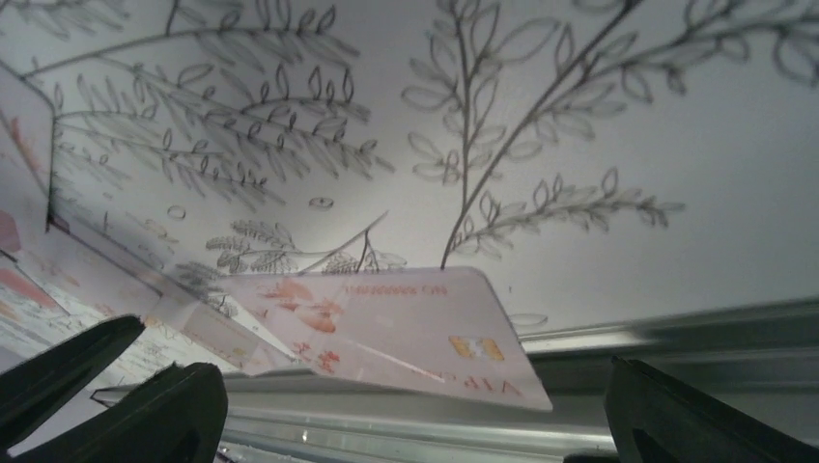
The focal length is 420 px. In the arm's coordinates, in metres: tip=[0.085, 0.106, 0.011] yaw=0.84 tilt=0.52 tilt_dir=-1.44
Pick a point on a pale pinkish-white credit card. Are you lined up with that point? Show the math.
Pale pinkish-white credit card: at (408, 330)
Where the gripper would land: (434, 345)
Offset right in the image: about -0.007 m
Offset up in the image: about 0.003 m
Image right, in the arm's axes = (cos(yaw), sin(yaw)) = (cos(0.84), sin(0.84)) = (0.667, 0.745)
Image up, in the arm's axes = (-sin(yaw), cos(yaw)) = (-0.745, 0.667)
Move = offset right * image right + offset up * image up = -0.007 * (0.667, 0.745) + 0.003 * (-0.745, 0.667) = (-0.007, -0.003) m
Goal = tip + move = (0.085, 0.106) + (-0.007, -0.003) = (0.078, 0.103) m
Distance to move = sqrt((-0.007)^2 + (-0.003)^2) = 0.008 m
Lined up (within 0.02 m)? 0.008 < 0.02, so yes
